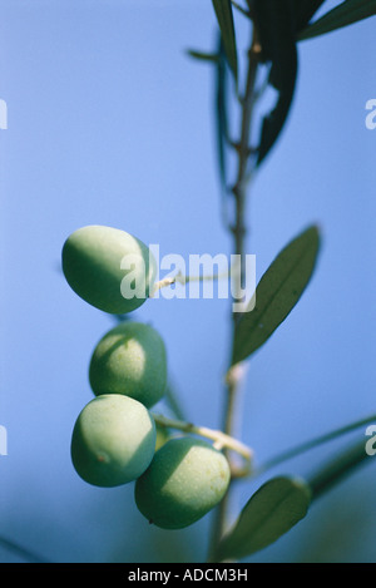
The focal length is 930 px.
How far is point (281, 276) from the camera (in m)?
0.177
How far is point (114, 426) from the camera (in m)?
0.176
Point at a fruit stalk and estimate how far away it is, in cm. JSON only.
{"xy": [211, 435], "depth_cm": 19.1}
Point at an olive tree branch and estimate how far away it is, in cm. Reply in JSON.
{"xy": [240, 252], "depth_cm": 20.1}
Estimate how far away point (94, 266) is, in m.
0.183
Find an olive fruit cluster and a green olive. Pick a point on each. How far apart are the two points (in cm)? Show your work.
Olive fruit cluster: at (133, 394), depth ≈ 18.7 cm
Green olive: at (182, 483), depth ≈ 18.0 cm
Difference in the image plane ≈ 1.9 cm
Depth difference = 18.7 - 18.0 = 0.7 cm
Straight-line distance = sqrt(difference in the image plane^2 + depth difference^2) = sqrt(1.9^2 + 0.7^2) = 2.0 cm
